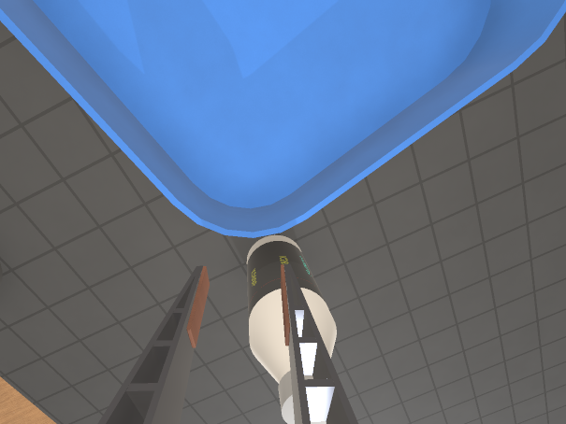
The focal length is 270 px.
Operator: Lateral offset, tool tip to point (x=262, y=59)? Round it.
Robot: 1 centimetre to the right
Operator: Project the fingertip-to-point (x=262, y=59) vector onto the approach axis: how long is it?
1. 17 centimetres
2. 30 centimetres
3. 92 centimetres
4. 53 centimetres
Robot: 1
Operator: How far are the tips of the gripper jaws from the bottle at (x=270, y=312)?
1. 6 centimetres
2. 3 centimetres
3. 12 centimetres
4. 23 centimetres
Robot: 1
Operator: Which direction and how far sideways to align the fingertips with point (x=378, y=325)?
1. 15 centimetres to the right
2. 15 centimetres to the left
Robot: 1
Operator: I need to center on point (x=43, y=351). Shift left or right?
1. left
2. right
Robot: 1
